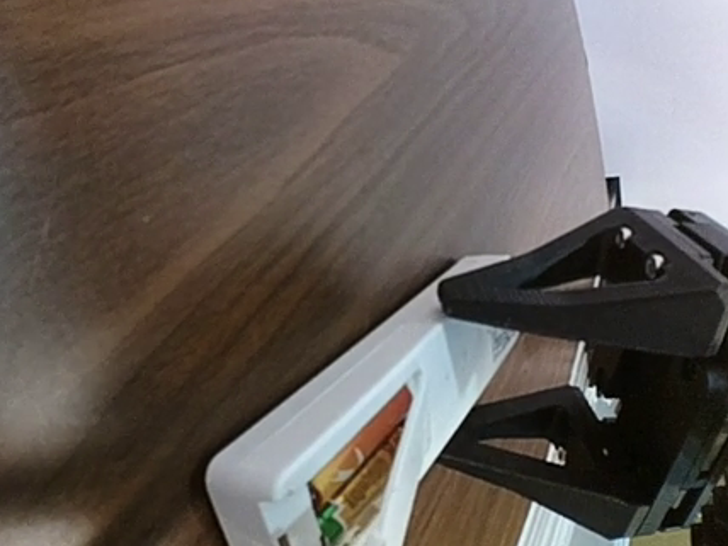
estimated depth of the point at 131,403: 94 millimetres
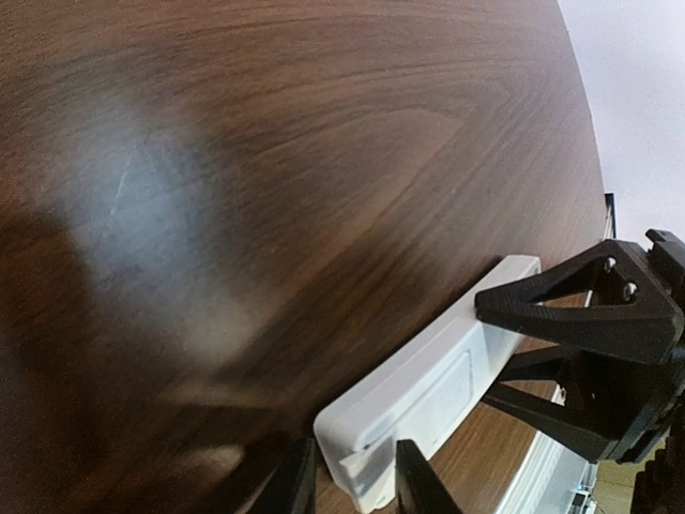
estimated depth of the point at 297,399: 100 millimetres
